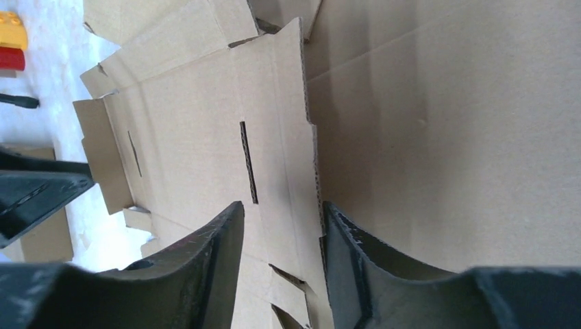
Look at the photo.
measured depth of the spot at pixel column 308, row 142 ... 13.2 centimetres
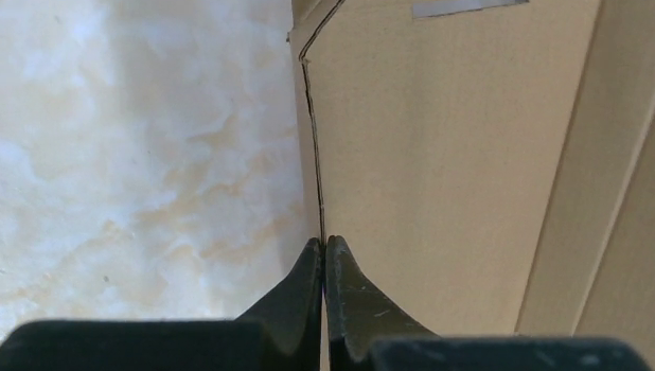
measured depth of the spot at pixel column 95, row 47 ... 21.6 centimetres
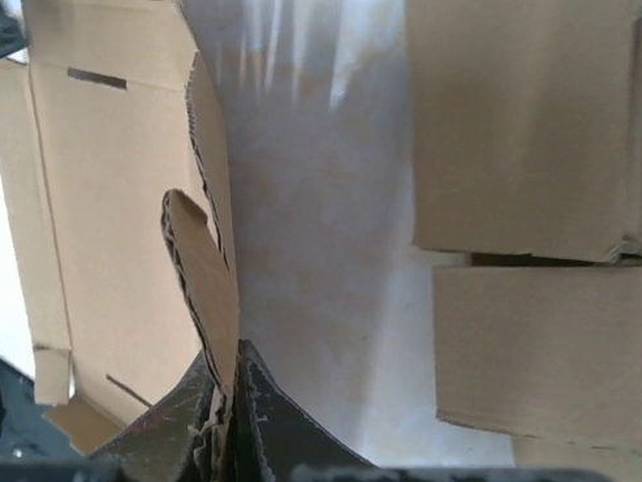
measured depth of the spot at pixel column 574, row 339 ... 17.1 centimetres
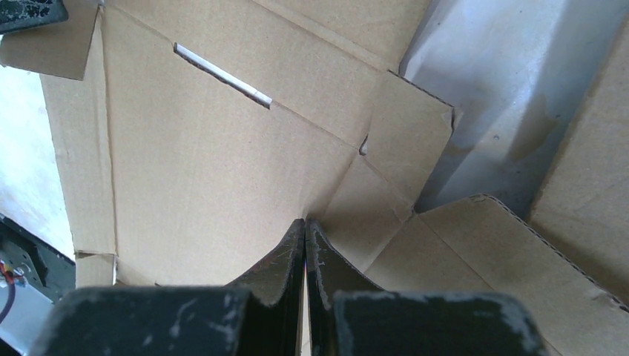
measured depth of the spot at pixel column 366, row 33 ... 9.9 centimetres
